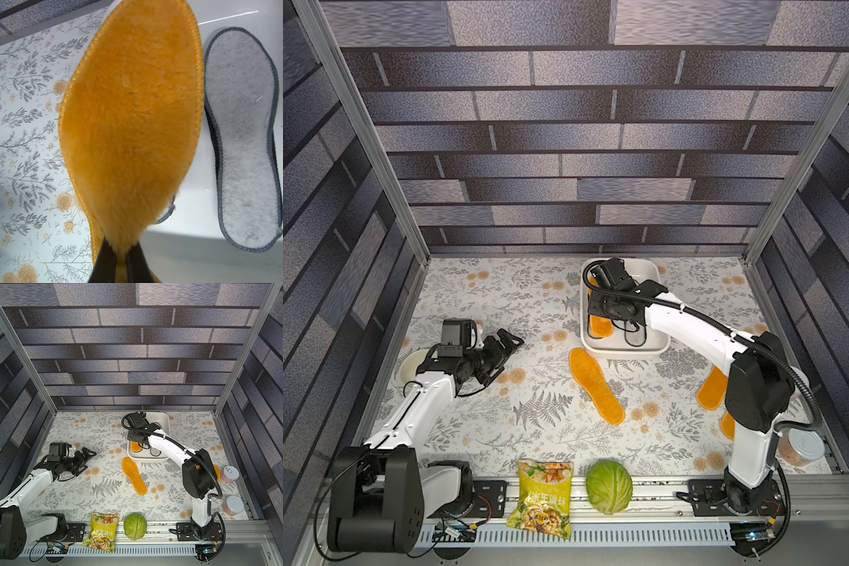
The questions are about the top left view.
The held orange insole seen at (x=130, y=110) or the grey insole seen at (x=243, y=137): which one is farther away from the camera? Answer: the grey insole
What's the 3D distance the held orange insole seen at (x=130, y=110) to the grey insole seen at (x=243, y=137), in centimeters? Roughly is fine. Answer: approx. 18 cm
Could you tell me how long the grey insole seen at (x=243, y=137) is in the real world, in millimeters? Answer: approx. 260 mm
